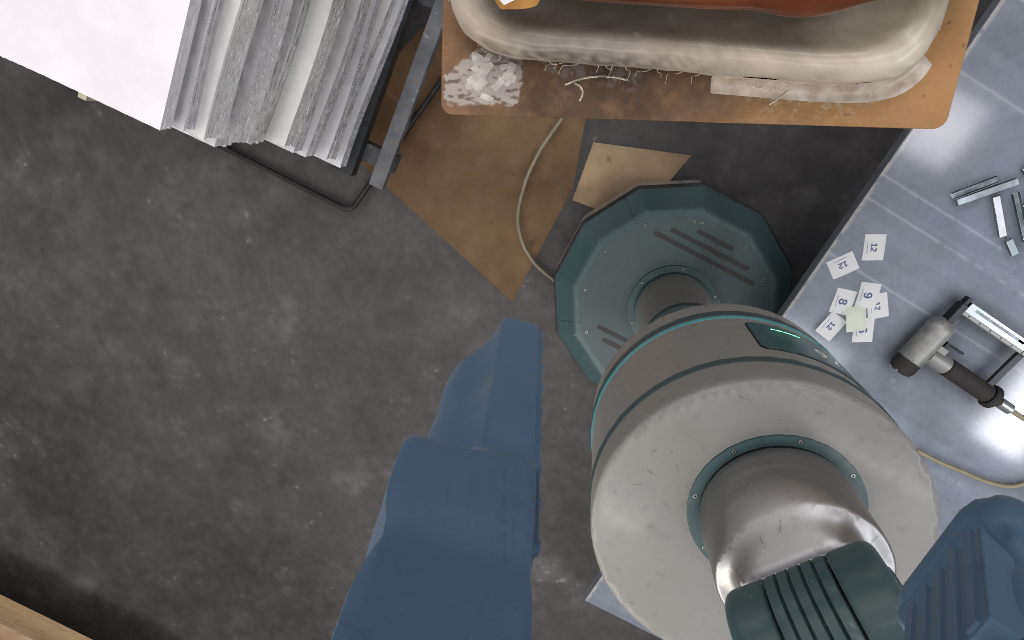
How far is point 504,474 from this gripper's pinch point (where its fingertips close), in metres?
0.061

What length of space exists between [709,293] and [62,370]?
1856 millimetres

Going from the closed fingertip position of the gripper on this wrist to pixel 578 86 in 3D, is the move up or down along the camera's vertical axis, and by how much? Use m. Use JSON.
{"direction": "up", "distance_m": 0.289}

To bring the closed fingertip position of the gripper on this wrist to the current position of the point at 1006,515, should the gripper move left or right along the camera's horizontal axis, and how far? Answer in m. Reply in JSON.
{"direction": "right", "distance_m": 0.092}

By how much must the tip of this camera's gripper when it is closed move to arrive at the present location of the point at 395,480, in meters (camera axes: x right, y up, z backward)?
(-0.019, -0.005, 0.067)

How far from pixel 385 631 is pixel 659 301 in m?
1.204

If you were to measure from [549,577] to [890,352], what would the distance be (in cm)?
116.1

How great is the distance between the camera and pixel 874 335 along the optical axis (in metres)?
1.205

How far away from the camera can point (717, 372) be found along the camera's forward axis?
63.4 cm

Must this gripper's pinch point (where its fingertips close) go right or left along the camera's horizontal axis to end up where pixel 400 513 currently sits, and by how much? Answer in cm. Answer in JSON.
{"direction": "left", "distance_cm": 1.7}

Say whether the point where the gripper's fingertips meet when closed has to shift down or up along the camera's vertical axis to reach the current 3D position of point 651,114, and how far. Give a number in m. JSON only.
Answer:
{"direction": "up", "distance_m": 0.256}

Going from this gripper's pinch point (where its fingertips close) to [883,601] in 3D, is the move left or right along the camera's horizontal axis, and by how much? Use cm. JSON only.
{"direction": "right", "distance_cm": 24.5}

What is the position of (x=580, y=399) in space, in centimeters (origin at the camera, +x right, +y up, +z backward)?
(18.4, -21.4, -171.4)

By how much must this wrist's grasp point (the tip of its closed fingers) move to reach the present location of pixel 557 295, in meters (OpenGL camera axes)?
(0.102, 0.072, -1.325)

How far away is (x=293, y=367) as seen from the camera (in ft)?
5.898

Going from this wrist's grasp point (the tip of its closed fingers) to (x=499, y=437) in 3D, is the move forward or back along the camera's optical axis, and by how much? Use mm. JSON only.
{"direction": "back", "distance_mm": 50}

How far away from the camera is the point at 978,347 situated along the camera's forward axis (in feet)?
3.894

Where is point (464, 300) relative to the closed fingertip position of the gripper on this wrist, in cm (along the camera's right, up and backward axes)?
(-12.8, 6.7, -152.1)

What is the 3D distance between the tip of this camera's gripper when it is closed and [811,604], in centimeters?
40.8

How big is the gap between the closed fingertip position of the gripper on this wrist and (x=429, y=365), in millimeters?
1611
